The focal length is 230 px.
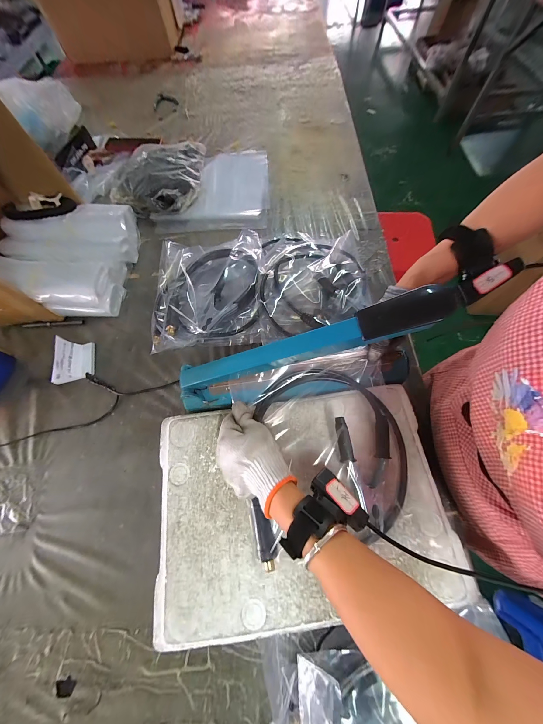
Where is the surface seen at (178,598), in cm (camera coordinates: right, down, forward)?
(-11.9, 30.2, 30.0)

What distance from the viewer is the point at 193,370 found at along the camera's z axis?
1.155 ft

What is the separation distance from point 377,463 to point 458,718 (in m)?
0.219

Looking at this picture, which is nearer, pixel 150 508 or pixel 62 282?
pixel 150 508

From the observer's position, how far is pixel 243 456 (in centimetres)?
28.5

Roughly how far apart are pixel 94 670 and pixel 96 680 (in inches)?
0.48

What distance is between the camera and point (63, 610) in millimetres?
345

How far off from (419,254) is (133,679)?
1.211 m

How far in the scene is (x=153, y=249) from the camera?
0.611 meters

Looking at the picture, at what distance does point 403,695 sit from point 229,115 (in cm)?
126.7

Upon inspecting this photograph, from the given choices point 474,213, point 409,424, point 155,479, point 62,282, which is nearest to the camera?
point 474,213

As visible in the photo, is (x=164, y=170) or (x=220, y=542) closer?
(x=220, y=542)

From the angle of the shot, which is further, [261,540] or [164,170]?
[164,170]

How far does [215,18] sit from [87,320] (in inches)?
65.85

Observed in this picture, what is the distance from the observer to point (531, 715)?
12.9cm

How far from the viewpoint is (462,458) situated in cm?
31.6

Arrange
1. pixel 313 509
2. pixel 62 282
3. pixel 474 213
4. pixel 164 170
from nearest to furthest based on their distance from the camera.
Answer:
pixel 313 509
pixel 474 213
pixel 62 282
pixel 164 170

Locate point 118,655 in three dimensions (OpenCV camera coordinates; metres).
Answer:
(-0.213, 0.410, 0.328)

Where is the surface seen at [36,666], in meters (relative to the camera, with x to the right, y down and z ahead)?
(-0.324, 0.419, 0.323)

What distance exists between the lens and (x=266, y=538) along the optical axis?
0.300 meters

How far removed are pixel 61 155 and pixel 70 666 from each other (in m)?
1.116

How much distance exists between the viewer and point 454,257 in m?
0.307

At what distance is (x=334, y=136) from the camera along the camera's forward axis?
2.518 ft
